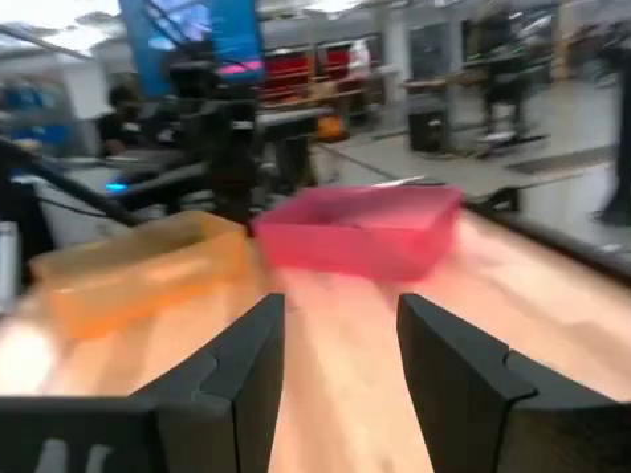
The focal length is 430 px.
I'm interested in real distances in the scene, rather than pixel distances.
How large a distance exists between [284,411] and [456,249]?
0.364 meters

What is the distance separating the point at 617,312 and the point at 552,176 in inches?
126.68

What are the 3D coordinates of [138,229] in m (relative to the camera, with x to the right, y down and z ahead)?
(-0.291, -0.011, 0.691)

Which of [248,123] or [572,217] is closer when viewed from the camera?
[248,123]

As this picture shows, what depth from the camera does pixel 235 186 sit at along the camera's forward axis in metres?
0.722

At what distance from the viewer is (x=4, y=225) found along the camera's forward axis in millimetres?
648

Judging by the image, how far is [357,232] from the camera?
0.527m

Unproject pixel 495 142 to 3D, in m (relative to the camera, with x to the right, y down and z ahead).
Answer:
(1.658, -0.870, 3.987)

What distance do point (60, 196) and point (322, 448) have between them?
2.167ft

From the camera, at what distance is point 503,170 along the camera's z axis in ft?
11.207

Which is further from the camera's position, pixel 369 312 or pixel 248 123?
pixel 248 123

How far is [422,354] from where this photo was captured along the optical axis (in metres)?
0.087

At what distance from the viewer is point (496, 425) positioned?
0.201 feet

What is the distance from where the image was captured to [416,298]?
98 mm

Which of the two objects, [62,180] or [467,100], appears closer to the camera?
[62,180]

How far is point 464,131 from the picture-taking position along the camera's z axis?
161.45 inches

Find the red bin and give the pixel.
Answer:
[363, 227]

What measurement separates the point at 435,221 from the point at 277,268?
0.236 meters
